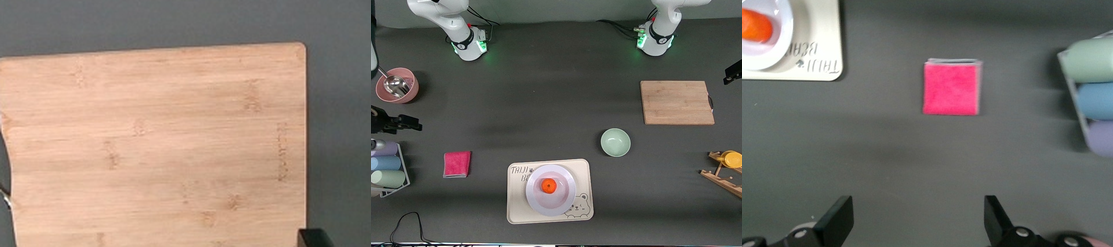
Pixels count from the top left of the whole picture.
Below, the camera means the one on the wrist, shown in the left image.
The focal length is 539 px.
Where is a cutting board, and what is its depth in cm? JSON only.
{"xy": [151, 152], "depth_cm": 58.7}
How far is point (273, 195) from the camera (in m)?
0.59
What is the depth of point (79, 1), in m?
0.57
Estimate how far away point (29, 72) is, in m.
0.57
